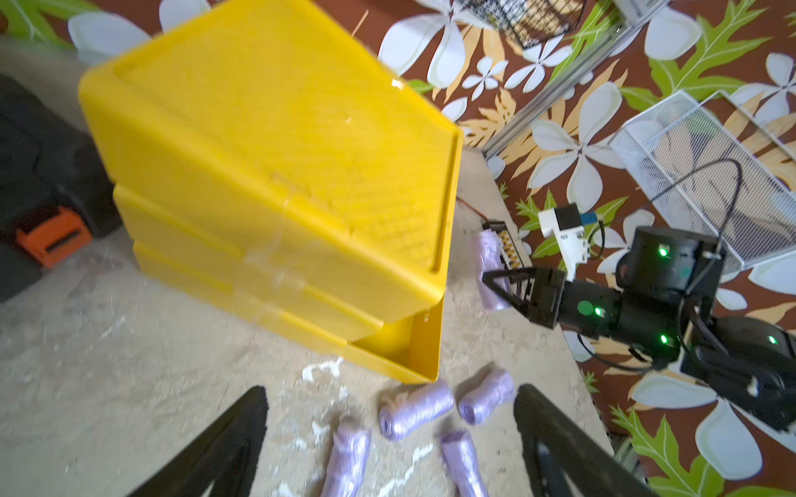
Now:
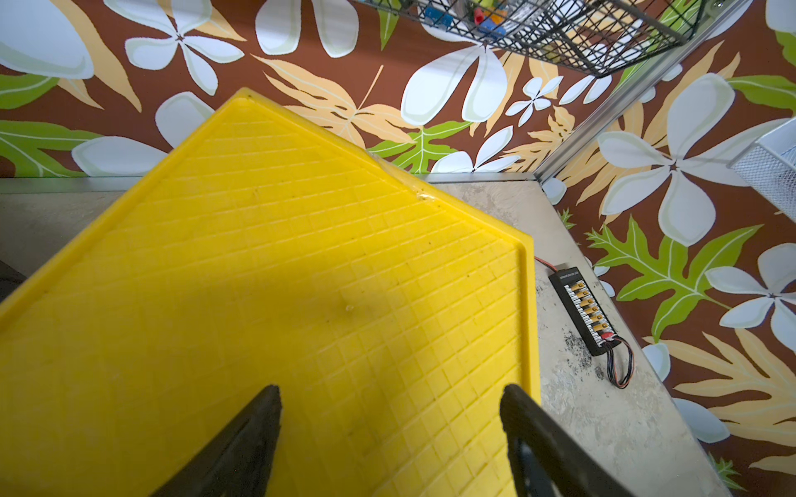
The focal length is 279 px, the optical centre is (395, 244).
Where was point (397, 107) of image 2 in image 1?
[376, 53]
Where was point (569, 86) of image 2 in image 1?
[512, 71]
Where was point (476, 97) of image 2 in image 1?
[439, 62]
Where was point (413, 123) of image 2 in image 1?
hidden
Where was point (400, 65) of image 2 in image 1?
[382, 14]
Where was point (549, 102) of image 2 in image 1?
[496, 83]
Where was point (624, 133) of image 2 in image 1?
[550, 122]
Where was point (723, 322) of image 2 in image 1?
[599, 269]
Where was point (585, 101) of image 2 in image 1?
[524, 89]
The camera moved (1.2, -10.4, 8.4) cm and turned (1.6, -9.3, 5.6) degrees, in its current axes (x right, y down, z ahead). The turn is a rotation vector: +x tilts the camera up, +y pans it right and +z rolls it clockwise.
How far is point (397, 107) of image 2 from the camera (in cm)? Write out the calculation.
Same point in image 1: (376, 53)
Lens distortion: small, but non-square pixels can throw off triangulation
Depth ≈ 40.3 cm
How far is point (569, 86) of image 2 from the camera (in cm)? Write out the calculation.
Same point in image 1: (512, 71)
Lens distortion: small, but non-square pixels can throw off triangulation
Depth ≈ 49.4 cm
